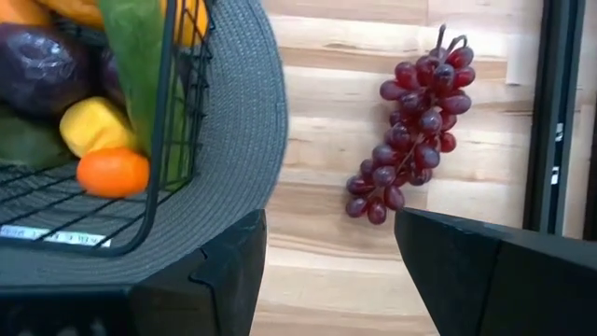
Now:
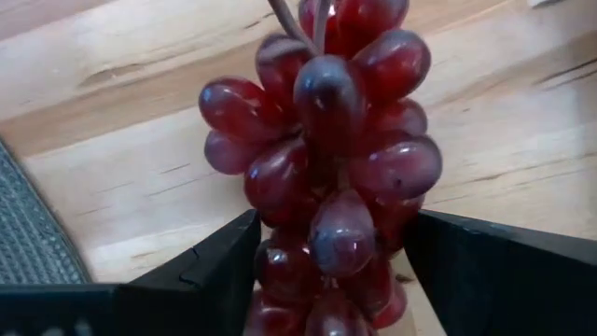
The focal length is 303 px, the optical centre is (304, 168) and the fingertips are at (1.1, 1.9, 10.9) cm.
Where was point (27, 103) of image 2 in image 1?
[299, 44]
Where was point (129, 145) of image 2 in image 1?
[336, 77]
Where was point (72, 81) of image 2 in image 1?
[322, 43]
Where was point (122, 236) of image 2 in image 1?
[312, 115]
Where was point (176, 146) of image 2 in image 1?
[357, 84]
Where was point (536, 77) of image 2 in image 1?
[501, 109]
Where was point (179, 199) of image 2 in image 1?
[347, 107]
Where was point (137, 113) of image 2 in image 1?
[346, 65]
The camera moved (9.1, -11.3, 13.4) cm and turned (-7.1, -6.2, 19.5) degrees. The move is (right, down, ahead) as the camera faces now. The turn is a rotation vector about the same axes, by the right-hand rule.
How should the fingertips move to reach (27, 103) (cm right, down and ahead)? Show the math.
Same point in image 1: (299, 44)
Lens distortion: small
Without the rotation = (299, 44) rotated by (7.1, 6.2, -19.5) degrees = (282, 3)
Disparity in x = 282 - 27 = 255 px
Pixels from centre = 282 - 304 = -22 px
Depth = (focal length * move right - pixels from centre * move ahead) / disparity = (303 * 9.1 - (-22) * 13.4) / 255 = (2757.3 - (-294.8)) / 255 = 3052.1 / 255 = 12.0 cm
Right of the camera = (x - centre x) * depth / focal length = (27 - 304) * 12.0 / 303 = -11.0 cm
Down from the camera = (y - centre y) * depth / focal length = (103 - 168) * 12.0 / 303 = -2.6 cm
Offset = (right, down, depth) - fingertips = (-11.0, -2.6, 12.0) - (1.1, 1.9, 10.9) = (-12.1, -4.5, 1.1) cm
Between the fingers? no
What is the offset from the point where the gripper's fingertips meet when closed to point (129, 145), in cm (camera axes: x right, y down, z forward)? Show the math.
Same point in image 1: (336, 77)
Lens distortion: small
Without the rotation = (336, 77) rotated by (7.1, 6.2, -19.5) degrees = (330, 22)
Disparity in x = 330 - 129 = 201 px
Pixels from centre = 330 - 304 = 26 px
Depth = (focal length * move right - pixels from centre * move ahead) / disparity = (303 * 9.1 - 26 * 13.4) / 201 = (2757.3 - 348.4) / 201 = 2408.9 / 201 = 12.0 cm
Right of the camera = (x - centre x) * depth / focal length = (129 - 304) * 12.0 / 303 = -6.9 cm
Down from the camera = (y - centre y) * depth / focal length = (145 - 168) * 12.0 / 303 = -0.9 cm
Offset = (right, down, depth) - fingertips = (-6.9, -0.9, 12.0) - (1.1, 1.9, 10.9) = (-8.0, -2.8, 1.1) cm
Between the fingers? no
